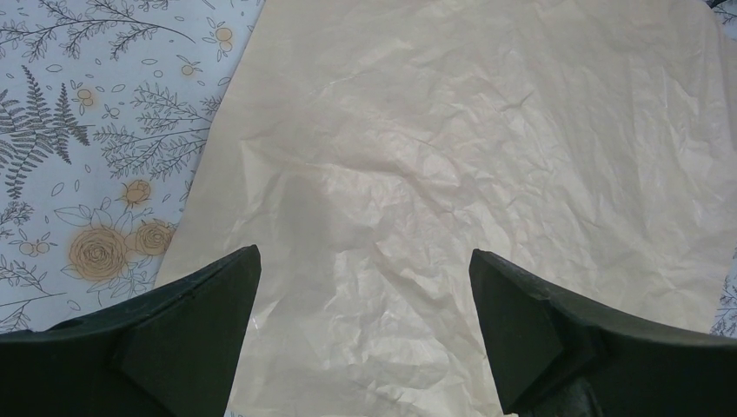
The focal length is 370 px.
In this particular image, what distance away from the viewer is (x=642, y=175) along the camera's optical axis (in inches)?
15.56

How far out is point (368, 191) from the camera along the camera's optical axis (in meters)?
0.329

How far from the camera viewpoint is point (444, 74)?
34.6cm

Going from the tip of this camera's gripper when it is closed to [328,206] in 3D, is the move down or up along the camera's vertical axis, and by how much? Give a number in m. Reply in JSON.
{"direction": "up", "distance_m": 0.024}

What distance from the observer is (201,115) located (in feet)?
0.996

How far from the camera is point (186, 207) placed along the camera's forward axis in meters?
0.301

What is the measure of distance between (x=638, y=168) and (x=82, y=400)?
18.78 inches

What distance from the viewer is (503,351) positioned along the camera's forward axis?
11.4cm

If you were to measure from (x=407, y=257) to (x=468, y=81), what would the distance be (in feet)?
0.577

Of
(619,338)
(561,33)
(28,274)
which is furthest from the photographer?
(561,33)

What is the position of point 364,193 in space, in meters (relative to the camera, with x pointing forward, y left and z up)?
(0.328, 0.005, 0.017)

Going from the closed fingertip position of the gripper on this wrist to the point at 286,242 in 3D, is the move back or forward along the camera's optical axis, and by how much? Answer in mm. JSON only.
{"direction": "forward", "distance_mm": 165}

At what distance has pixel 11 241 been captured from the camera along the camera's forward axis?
0.908 ft

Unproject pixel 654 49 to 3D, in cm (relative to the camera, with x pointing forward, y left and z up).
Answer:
(39.5, -30.5, 17.4)

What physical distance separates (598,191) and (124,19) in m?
0.458

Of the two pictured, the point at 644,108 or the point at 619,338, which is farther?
the point at 644,108

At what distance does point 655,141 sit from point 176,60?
1.559ft

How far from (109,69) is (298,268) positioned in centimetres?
21.6

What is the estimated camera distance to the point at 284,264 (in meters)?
0.312

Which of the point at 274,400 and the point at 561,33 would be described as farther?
the point at 561,33

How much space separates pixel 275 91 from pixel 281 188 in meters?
0.082

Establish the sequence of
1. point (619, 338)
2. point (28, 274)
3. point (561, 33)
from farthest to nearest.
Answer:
point (561, 33)
point (28, 274)
point (619, 338)

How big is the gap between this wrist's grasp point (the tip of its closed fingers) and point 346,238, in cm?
17.2

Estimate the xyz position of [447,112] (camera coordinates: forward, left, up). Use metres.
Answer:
(0.347, -0.072, 0.093)

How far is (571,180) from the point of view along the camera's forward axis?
376mm

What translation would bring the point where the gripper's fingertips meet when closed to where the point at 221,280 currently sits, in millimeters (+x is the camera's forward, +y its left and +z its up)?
(-38, 42, -2)

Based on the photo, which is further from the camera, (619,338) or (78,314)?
(78,314)
